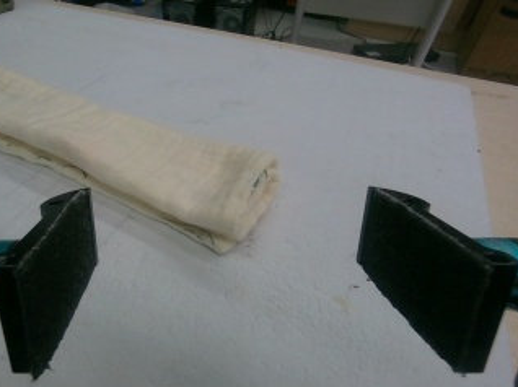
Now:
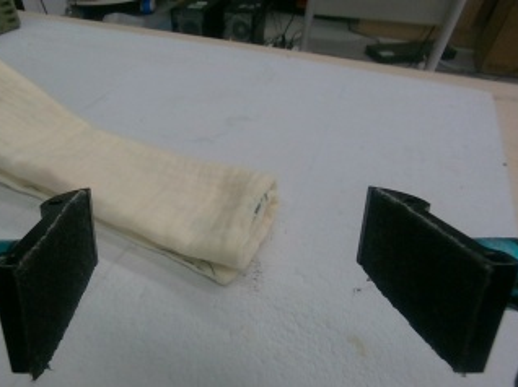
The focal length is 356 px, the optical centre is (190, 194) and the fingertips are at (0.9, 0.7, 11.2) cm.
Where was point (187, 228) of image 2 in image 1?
[188, 198]
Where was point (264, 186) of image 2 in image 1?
[264, 163]
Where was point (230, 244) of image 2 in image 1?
[228, 212]
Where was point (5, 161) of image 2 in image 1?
[23, 130]
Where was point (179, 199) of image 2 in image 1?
[183, 171]
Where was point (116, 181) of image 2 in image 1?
[124, 151]
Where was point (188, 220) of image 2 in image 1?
[189, 191]
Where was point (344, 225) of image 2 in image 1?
[331, 200]
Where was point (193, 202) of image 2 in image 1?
[195, 175]
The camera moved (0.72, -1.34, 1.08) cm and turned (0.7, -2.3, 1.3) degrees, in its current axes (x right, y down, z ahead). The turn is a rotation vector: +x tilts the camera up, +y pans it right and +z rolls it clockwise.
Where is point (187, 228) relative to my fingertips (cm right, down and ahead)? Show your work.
In image 1: (188, 198)
Lens distortion: small
With the camera's turn undone = (188, 198) rotated by (-0.7, 2.3, -1.3) degrees = (202, 202)
Shift in y = 202 - 228 = -26 px
Pixels from centre = 202 - 194 = 8 px
Depth = (focal length * move down - pixels from centre * move ahead) / shift = (356 * (-1.34) - 8 * 1.08) / (-26) = (-477.04 - 8.64) / (-26) = -485.68 / (-26) = 18.7 cm
Right of the camera = (x - centre x) * depth / focal length = (187 - 190) * 18.7 / 356 = -0.2 cm
Down from the camera = (y - centre y) * depth / focal length = (228 - 194) * 18.7 / 356 = 1.8 cm
Offset = (right, down, depth) - fingertips = (-0.2, 1.8, 18.7) - (0.9, 0.7, 11.2) = (-1.1, 1.1, 7.5) cm
Is that point where the fingertips would close? no
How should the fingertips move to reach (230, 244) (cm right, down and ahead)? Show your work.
In image 1: (228, 212)
Lens distortion: small
With the camera's turn undone = (228, 212) rotated by (-0.7, 2.3, -1.3) degrees = (243, 215)
Shift in y = 215 - 244 = -29 px
Pixels from centre = 215 - 194 = 21 px
Depth = (focal length * move down - pixels from centre * move ahead) / shift = (356 * (-1.34) - 21 * 1.08) / (-29) = (-477.04 - 22.68) / (-29) = -499.72 / (-29) = 17.2 cm
Right of the camera = (x - centre x) * depth / focal length = (230 - 190) * 17.2 / 356 = 1.9 cm
Down from the camera = (y - centre y) * depth / focal length = (244 - 194) * 17.2 / 356 = 2.4 cm
Offset = (right, down, depth) - fingertips = (1.9, 2.4, 17.2) - (0.9, 0.7, 11.2) = (1.0, 1.7, 6.0) cm
Is that point where the fingertips would close? no
